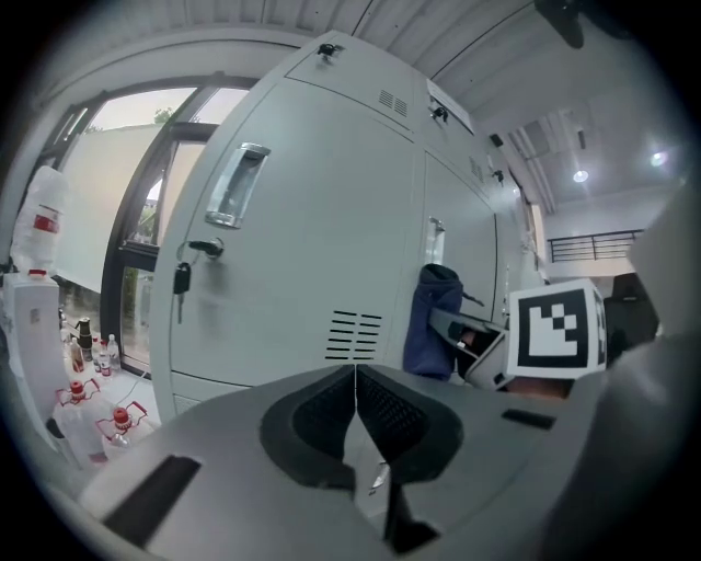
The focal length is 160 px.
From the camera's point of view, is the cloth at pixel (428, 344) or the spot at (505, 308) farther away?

the spot at (505, 308)

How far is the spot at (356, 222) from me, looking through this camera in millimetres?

about 198 mm

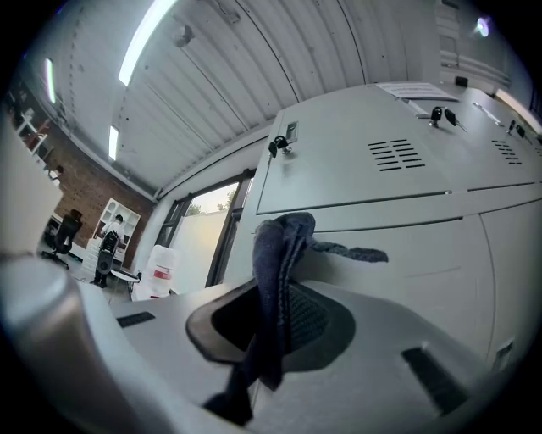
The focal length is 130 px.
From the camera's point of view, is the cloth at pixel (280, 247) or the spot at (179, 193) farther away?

the spot at (179, 193)

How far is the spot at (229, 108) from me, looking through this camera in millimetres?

about 1256 mm

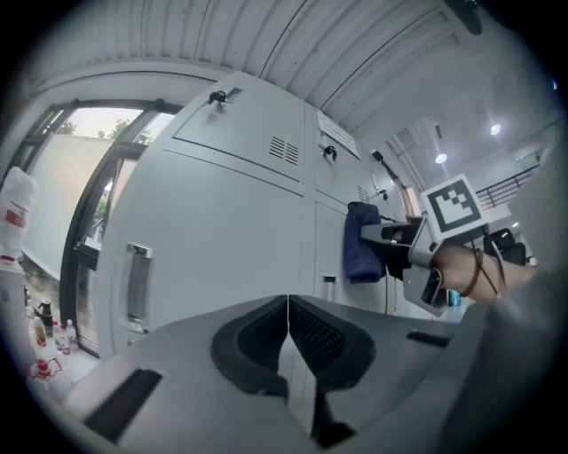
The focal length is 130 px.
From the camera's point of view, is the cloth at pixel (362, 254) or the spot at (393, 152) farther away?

the spot at (393, 152)

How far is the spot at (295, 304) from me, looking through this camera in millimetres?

about 94 mm

